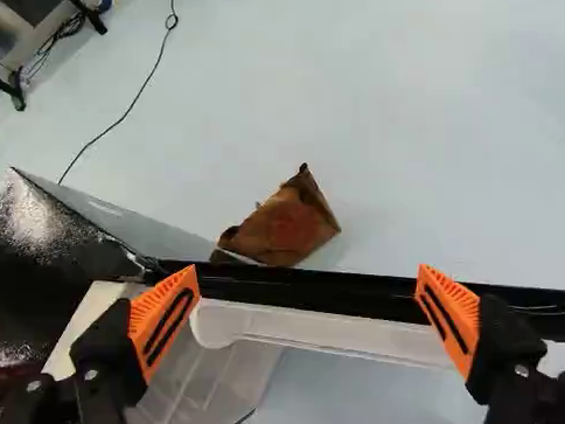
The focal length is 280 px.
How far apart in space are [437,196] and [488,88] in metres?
0.526

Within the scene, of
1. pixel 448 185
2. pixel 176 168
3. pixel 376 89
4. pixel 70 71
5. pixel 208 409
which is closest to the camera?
pixel 208 409

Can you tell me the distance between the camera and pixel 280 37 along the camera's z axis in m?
1.586

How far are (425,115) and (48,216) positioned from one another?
1255 mm

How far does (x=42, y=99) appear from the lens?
2.290 meters

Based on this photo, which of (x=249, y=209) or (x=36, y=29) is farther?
(x=36, y=29)

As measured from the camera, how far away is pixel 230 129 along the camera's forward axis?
1.499 m

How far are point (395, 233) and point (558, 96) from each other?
2.703ft

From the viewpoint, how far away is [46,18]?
2403 millimetres

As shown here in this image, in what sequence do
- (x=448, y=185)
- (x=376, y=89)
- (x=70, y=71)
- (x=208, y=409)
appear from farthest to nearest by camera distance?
1. (x=70, y=71)
2. (x=376, y=89)
3. (x=448, y=185)
4. (x=208, y=409)

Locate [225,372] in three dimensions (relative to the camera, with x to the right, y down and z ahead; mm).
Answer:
(-164, 472, 835)

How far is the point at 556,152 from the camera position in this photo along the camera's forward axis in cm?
90.9

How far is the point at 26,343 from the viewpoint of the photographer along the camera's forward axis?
1.313 feet

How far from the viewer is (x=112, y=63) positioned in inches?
82.95

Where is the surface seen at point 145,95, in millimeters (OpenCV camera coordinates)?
(-867, -745, 1850)

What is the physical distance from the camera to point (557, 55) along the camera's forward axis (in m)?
1.007

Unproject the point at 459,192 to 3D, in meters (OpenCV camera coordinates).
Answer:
(0.666, -0.074, 0.988)

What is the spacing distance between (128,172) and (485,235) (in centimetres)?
178.5

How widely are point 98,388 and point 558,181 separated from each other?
130.4 centimetres

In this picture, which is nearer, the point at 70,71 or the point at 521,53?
the point at 521,53

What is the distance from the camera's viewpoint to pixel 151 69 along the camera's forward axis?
6.295 feet

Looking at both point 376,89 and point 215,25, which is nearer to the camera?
point 376,89

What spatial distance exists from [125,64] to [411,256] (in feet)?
7.357
